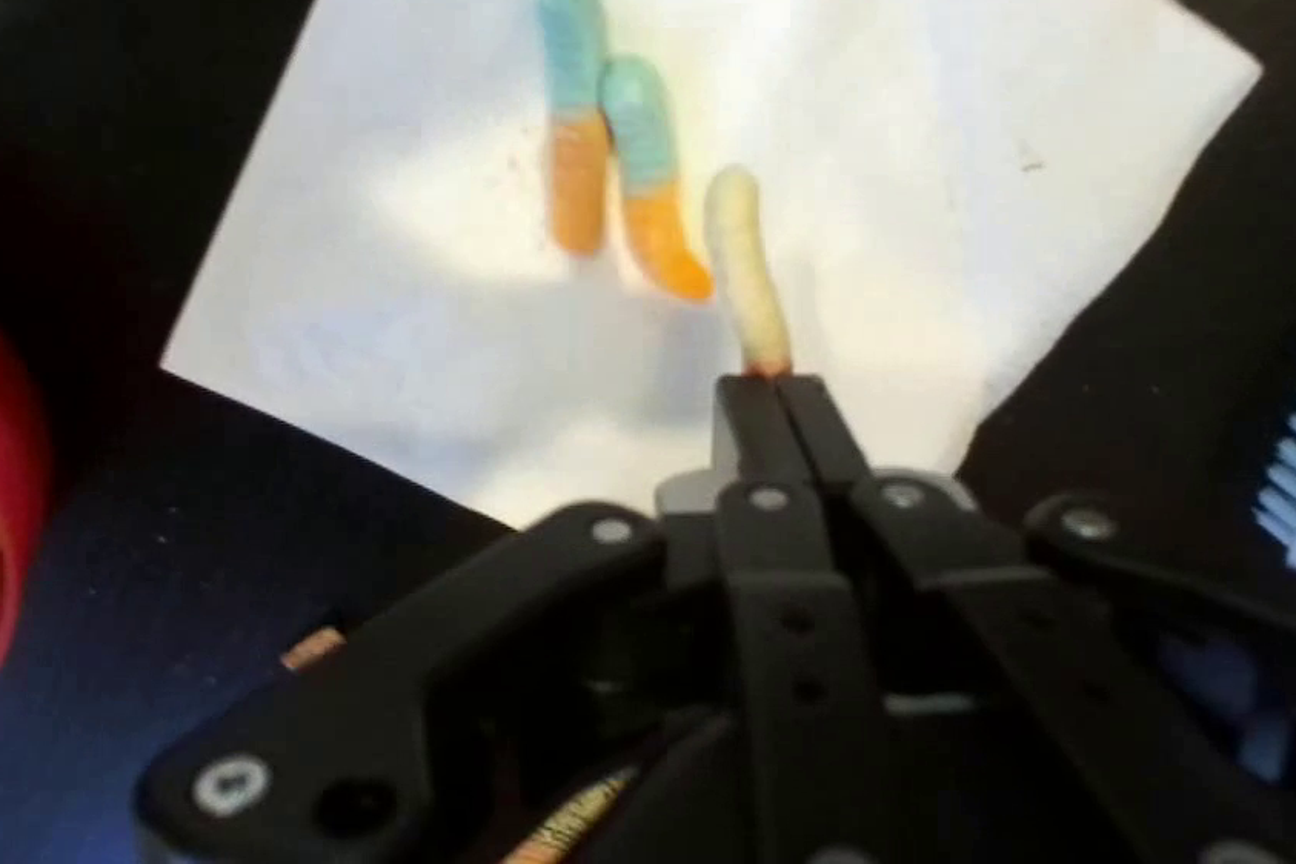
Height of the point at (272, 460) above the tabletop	0.0 cm
